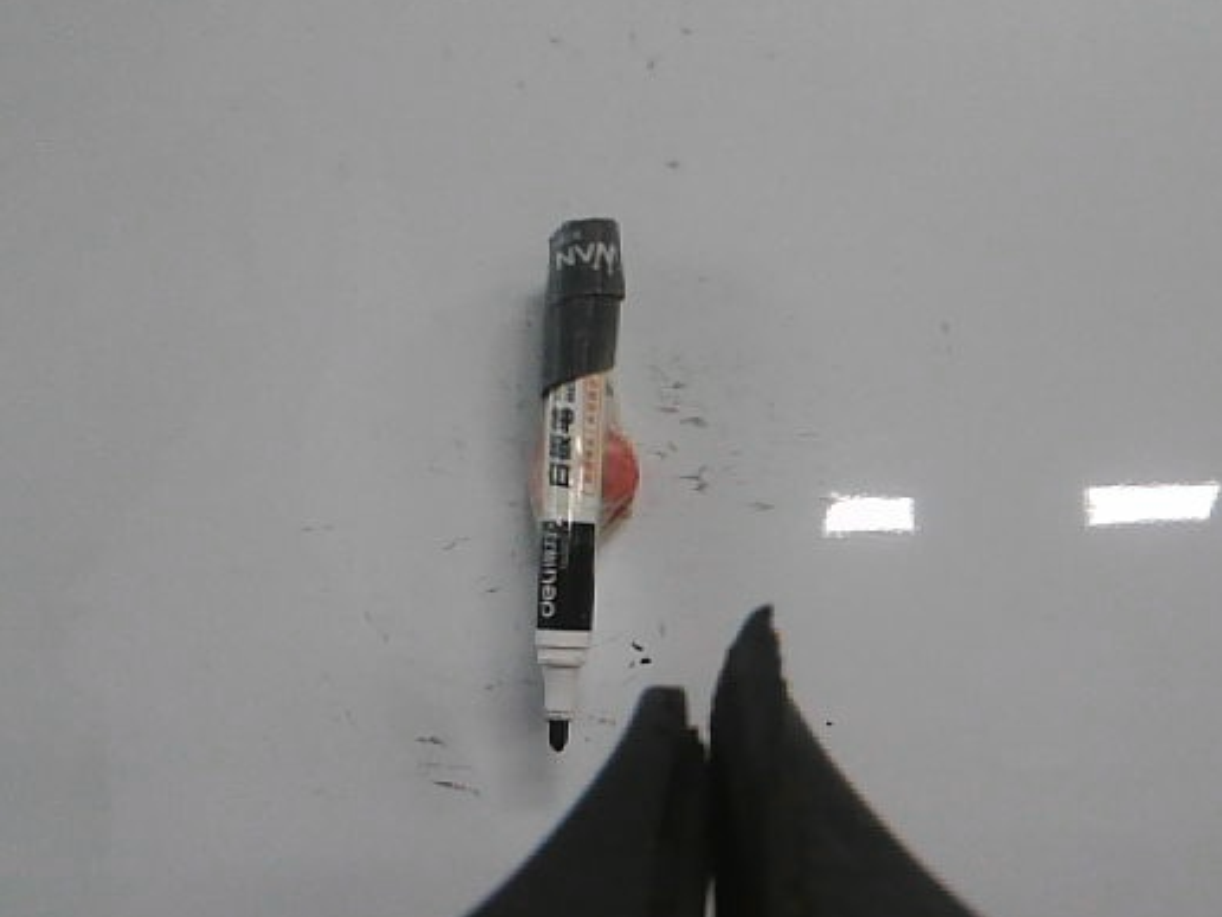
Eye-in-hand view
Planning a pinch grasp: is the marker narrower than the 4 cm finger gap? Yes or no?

Yes

